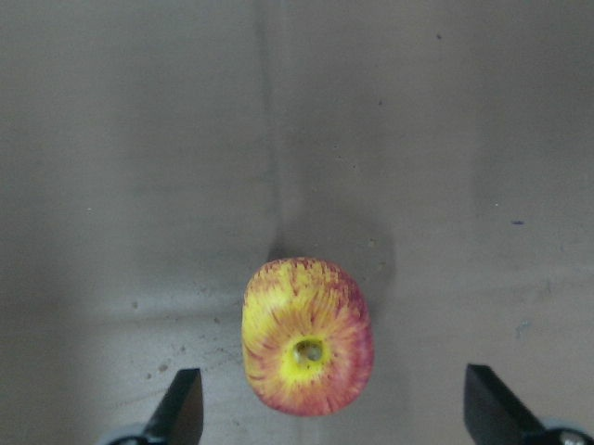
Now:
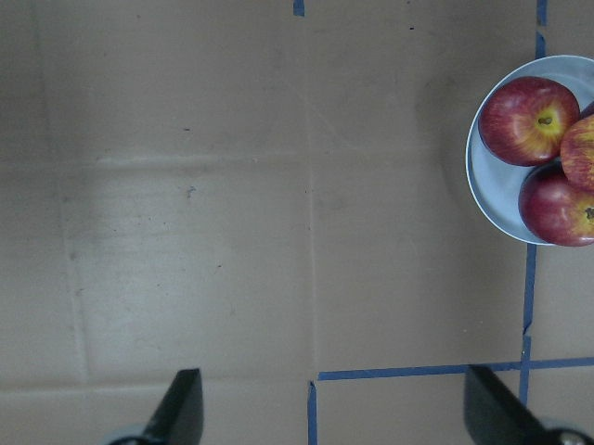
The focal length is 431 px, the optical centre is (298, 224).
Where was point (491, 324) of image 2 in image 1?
out of view
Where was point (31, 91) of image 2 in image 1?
[255, 169]
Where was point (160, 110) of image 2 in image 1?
[479, 191]
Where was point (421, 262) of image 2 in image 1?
out of view
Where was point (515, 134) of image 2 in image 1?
out of view
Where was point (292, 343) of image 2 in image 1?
out of view
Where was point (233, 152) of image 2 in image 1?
out of view
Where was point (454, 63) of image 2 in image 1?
out of view
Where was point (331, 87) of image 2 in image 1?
out of view
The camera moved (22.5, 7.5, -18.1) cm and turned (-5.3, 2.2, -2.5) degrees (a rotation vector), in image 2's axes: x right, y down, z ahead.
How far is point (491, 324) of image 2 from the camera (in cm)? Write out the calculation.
In image 1: out of view, so can't triangulate
Depth ≈ 46.7 cm
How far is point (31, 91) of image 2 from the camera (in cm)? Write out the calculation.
In image 1: (255, 169)
Lens distortion: small
Without the rotation = (255, 169) rotated by (5.3, -2.2, 2.5) degrees = (241, 125)
Shift in x = 241 − 31 = 210 px
Pixels from centre = 241 − 298 = -57 px
Depth = (focal length × move right − pixels from centre × move ahead) ÷ shift = (431 × 22.5 − (-57) × (-18.1)) ÷ 210 = (9697.5 − 1031.7) ÷ 210 = 8665.8 ÷ 210 = 41.3 cm
